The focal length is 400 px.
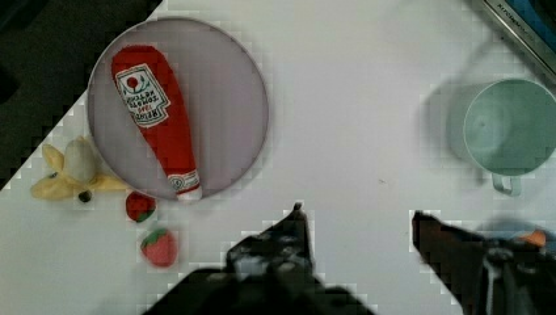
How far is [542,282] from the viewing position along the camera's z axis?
10.9 centimetres

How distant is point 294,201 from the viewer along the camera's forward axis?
1.858 feet

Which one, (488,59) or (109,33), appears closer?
(488,59)

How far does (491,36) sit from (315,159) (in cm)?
30.6

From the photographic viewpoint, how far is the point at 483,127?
1.861ft

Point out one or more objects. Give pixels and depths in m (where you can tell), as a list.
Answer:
- red ketchup bottle (156, 118): 0.481 m
- green mug (512, 127): 0.558 m
- peeled banana toy (76, 171)
- lilac plate (230, 85)

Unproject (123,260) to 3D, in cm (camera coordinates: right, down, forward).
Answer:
(-22.1, 14.8, 55.9)

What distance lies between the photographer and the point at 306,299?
85mm

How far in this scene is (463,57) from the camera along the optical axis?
1.896 ft

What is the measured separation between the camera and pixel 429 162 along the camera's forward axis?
22.67 inches

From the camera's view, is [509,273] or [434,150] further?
[434,150]

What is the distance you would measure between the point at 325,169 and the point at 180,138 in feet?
0.669

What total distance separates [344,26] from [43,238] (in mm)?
507

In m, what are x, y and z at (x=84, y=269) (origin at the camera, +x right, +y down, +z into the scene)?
(-0.274, 0.160, 0.557)

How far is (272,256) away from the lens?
0.388 ft

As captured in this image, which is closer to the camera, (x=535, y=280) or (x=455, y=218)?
(x=535, y=280)

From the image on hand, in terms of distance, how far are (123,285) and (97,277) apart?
0.122 feet

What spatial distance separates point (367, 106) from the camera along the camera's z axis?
572 millimetres
